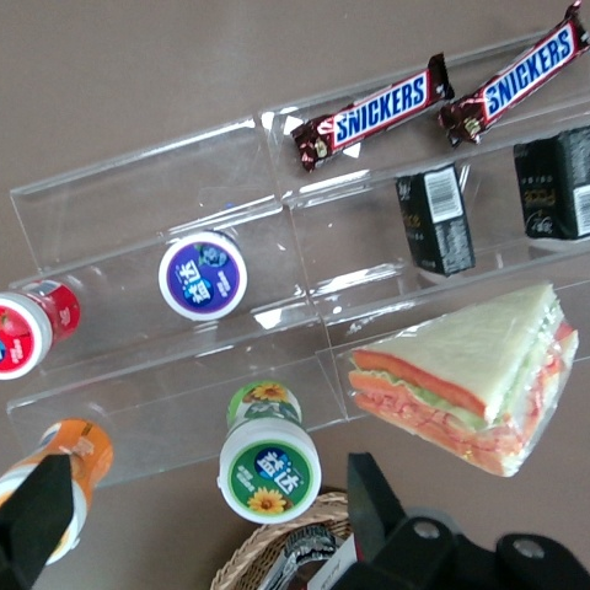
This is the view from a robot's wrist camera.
fingers to the sandwich wedge forward along the gripper's axis	8 centimeters
lateral gap from the gripper to the sandwich wedge	right 12 centimeters
